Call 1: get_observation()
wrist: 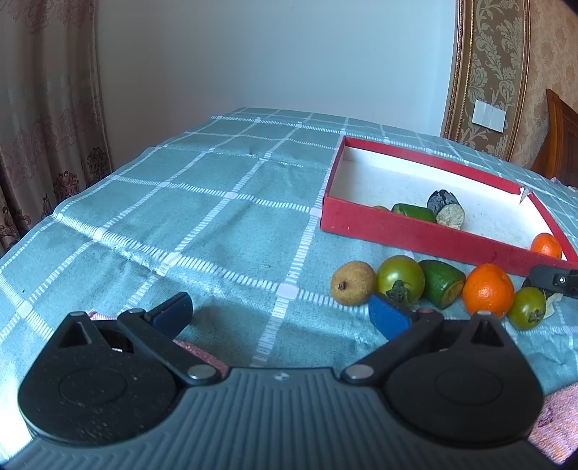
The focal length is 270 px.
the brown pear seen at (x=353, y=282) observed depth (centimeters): 15.8
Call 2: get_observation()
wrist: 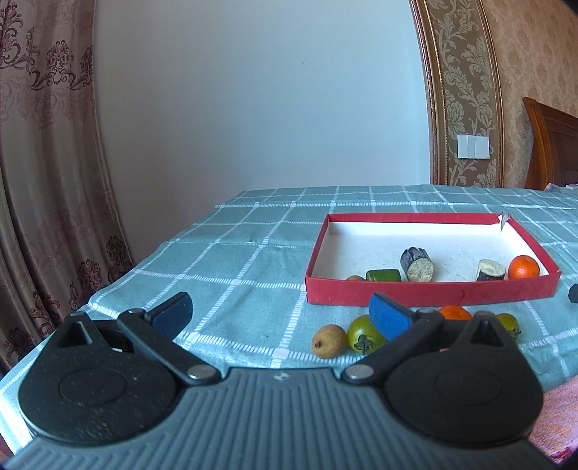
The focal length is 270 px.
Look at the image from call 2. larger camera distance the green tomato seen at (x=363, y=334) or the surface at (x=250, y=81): surface at (x=250, y=81)
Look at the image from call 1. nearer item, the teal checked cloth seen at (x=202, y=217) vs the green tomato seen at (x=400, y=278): green tomato
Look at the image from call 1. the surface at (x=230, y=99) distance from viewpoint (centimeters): 80.9
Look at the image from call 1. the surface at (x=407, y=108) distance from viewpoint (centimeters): 79.0
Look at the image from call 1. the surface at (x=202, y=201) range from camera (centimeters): 26.6
